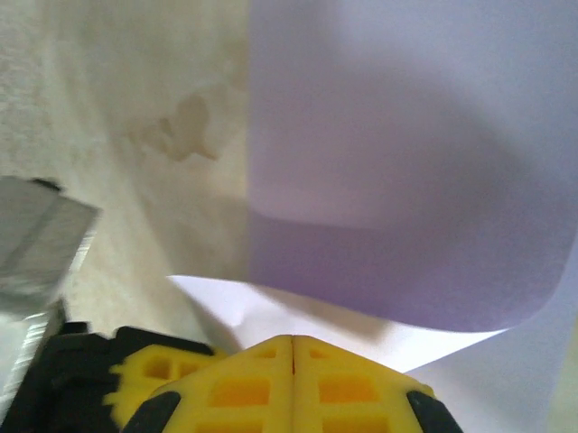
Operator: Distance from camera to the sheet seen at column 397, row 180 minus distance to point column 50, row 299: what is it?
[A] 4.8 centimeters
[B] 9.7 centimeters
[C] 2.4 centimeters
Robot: [C]
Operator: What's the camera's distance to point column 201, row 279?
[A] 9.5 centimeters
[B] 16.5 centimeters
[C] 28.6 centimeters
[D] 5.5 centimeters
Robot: [B]
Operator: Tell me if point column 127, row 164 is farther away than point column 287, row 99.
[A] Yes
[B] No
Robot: [A]
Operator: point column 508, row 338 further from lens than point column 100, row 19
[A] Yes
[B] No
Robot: [B]
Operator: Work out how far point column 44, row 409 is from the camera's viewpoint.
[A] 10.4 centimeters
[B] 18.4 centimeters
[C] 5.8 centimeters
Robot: [A]
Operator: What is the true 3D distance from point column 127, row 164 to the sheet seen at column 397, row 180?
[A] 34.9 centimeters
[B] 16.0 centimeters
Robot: [B]
